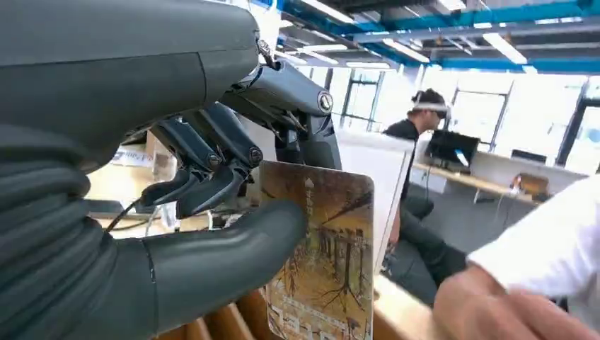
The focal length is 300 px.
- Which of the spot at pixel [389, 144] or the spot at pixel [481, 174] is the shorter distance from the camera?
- the spot at pixel [389, 144]
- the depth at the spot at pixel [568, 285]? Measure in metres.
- roughly 0.439 m
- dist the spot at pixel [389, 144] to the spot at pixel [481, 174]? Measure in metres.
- roughly 2.336 m
